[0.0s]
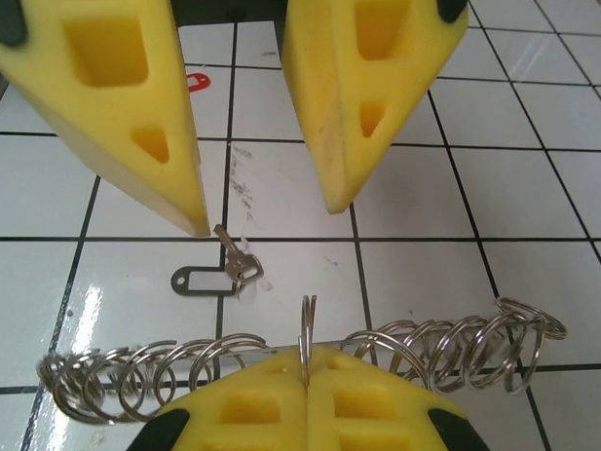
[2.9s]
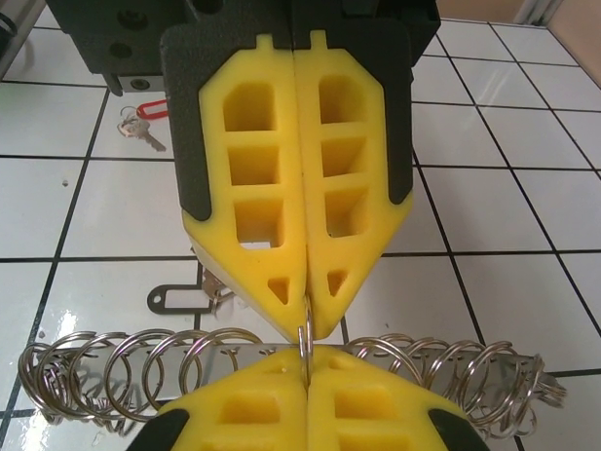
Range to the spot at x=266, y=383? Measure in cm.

7.2

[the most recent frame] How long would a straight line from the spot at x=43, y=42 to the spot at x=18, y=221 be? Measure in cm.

24.2

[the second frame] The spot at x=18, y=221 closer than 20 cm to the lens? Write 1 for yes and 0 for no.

0

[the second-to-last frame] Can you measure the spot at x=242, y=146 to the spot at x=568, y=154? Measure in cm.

31.3

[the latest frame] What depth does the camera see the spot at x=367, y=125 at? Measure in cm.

8.6

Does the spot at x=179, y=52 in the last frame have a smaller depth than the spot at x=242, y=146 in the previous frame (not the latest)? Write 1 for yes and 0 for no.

1

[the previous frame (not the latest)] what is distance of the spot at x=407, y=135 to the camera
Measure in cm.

36.1

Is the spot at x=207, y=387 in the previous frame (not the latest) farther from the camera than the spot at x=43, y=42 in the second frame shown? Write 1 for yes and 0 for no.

0

